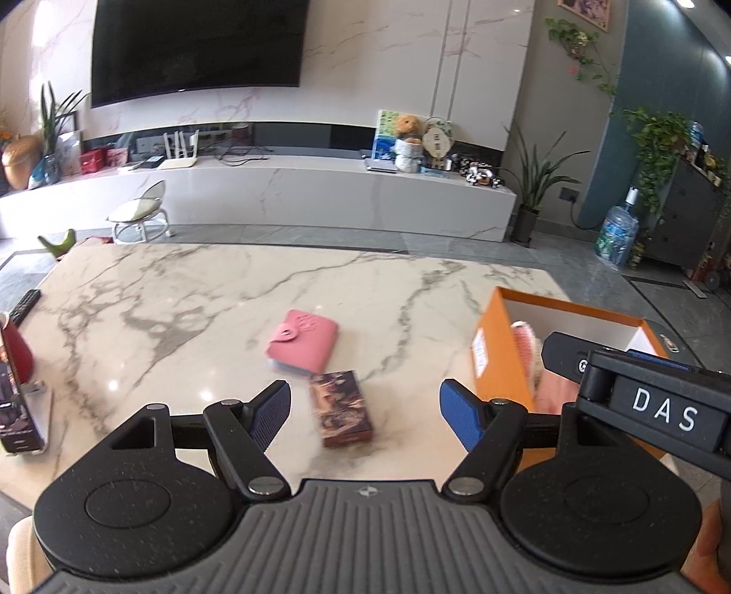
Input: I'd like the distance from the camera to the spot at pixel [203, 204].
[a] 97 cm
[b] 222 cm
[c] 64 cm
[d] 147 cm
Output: d
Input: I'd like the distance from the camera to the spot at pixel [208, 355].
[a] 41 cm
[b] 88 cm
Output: a
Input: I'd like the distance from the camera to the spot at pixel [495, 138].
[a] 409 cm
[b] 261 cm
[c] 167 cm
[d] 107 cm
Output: c
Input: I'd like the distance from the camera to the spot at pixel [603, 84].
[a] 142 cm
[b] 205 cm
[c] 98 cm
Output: a
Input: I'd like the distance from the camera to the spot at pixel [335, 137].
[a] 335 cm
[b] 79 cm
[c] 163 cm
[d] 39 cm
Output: c
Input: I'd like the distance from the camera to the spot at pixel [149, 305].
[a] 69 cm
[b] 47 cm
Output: b
